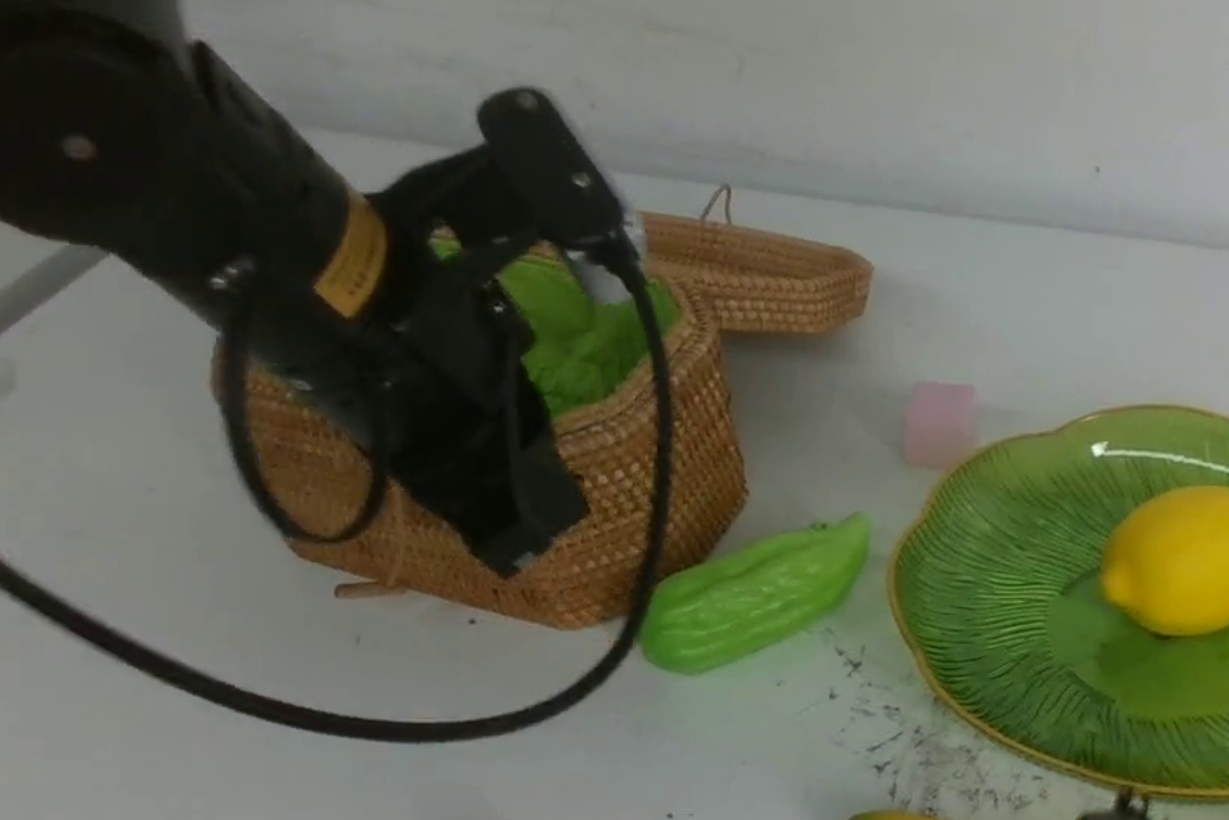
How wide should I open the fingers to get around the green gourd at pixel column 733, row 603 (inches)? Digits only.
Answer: 2
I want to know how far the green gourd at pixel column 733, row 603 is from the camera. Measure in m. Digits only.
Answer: 0.67
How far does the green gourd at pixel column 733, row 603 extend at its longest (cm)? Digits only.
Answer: 12
